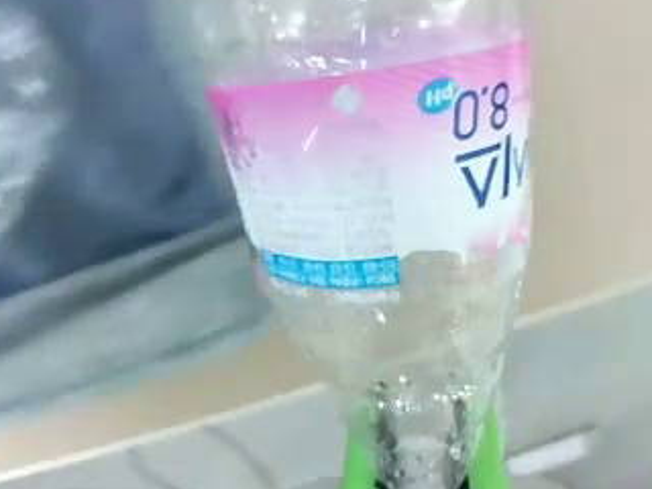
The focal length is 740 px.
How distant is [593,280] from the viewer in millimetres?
386

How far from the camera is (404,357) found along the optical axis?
0.110m

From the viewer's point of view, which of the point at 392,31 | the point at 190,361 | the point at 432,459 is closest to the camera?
the point at 392,31

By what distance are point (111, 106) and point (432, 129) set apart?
27.4cm

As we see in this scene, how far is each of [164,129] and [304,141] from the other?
260 millimetres

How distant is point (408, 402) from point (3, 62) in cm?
29.4

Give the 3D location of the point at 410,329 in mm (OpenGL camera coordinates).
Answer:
(12, -12, -108)

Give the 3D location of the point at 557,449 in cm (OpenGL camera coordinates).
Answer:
(49.5, -44.1, -151.5)

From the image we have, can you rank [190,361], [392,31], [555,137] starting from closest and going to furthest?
[392,31], [190,361], [555,137]

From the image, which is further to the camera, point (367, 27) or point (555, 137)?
point (555, 137)

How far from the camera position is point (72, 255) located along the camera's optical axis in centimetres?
36.6

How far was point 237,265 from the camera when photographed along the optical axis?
0.330 metres

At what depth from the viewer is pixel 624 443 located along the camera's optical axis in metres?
1.522

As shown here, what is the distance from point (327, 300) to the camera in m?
0.108

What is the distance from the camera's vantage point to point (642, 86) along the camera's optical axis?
0.346 meters

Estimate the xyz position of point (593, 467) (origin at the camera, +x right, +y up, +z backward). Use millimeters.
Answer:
(594, -498, -1543)

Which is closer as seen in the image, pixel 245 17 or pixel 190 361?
pixel 245 17

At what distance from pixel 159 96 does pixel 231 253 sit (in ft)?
0.264

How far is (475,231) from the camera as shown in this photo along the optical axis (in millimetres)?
105

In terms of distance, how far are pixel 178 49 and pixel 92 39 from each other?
0.041 meters

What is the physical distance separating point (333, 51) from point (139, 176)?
0.900 ft

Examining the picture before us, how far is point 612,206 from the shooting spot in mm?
370

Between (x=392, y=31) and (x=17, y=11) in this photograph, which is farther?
(x=17, y=11)
